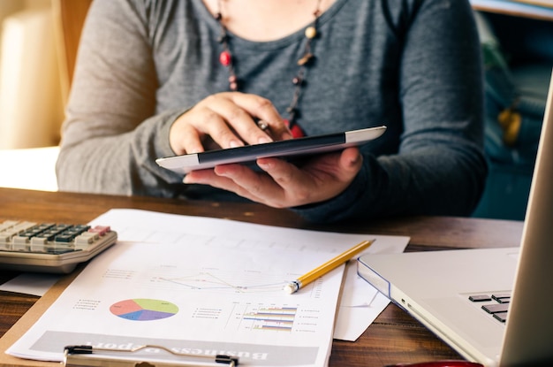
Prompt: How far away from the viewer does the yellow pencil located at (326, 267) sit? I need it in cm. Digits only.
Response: 98.9

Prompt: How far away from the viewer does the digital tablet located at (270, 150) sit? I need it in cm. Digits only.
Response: 97.1

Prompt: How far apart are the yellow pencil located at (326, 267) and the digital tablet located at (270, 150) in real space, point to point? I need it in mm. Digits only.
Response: 131

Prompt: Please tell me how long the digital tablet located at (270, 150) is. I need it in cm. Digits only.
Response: 22.7

